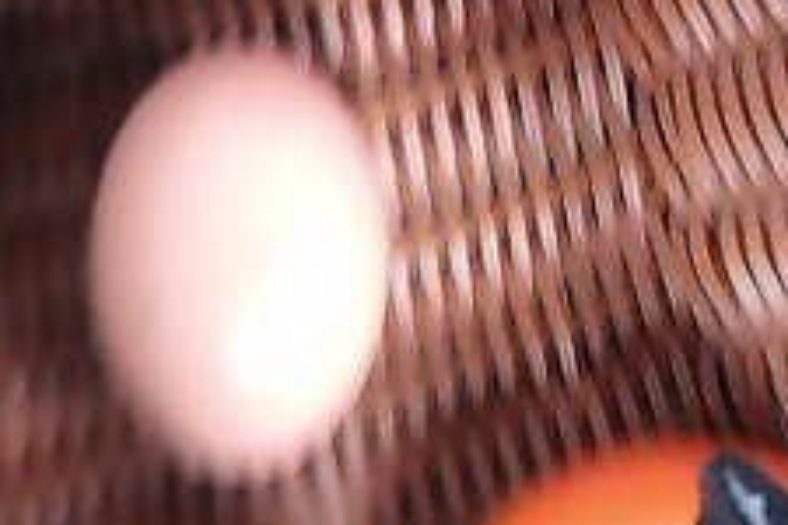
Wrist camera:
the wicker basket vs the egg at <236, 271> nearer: The egg.
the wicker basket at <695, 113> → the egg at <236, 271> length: 8.2 centimetres.
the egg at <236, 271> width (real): 4.3 centimetres.
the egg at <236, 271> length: 6.1 centimetres.
